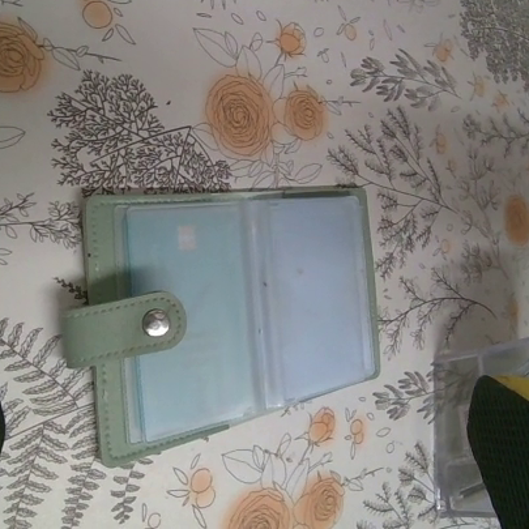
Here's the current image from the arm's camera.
Prompt: How wide is the card holder at <256, 280> from the gripper's point of view?
Response: Something like 10.1 cm.

Prompt: what depth is the round metal snap at <156, 320> at
Response: 19.6 cm or so.

Prompt: Estimate the distance that separates the card holder at <256, 280> and the round metal snap at <156, 320>.
Response: The distance is about 5.7 cm.

